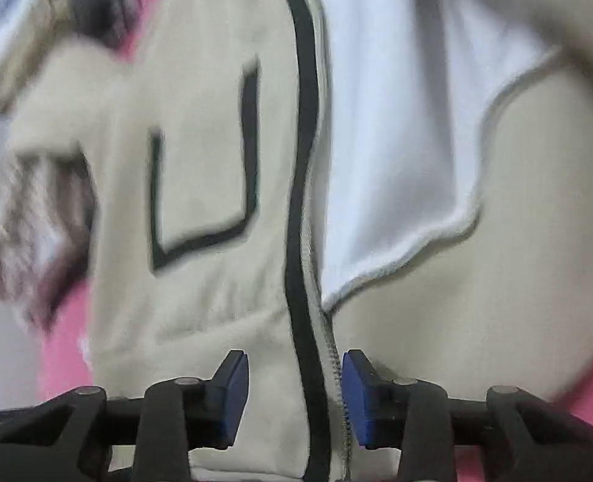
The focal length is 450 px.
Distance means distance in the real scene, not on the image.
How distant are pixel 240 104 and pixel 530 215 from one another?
0.213 meters

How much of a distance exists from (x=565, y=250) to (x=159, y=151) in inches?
12.24

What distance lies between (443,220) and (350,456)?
0.327 feet

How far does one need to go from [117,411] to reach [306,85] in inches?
7.98

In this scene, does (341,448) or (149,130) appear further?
(149,130)

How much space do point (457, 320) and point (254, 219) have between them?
0.429 feet

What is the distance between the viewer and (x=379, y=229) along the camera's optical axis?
0.171 m

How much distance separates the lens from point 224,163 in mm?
288

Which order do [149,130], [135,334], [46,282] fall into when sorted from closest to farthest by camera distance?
[135,334], [149,130], [46,282]

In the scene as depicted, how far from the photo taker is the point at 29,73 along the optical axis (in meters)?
0.590

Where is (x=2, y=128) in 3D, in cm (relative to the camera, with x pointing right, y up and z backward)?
(-103.5, 40.4, -132.5)

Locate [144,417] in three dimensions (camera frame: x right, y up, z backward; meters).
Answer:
(-0.029, -0.033, -0.078)

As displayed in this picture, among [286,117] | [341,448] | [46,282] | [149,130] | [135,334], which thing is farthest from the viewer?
[46,282]

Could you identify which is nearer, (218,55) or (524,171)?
(524,171)

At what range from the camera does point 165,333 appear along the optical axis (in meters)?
0.283

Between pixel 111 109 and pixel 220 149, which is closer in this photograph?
pixel 220 149

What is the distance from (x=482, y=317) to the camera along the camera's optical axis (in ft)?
0.479

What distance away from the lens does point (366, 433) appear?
92mm

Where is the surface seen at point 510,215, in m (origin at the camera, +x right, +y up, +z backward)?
(0.073, 0.009, -0.144)

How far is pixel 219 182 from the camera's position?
287 mm

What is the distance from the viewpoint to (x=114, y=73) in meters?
0.468

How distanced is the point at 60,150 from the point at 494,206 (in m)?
0.416

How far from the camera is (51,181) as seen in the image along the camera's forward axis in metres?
0.414
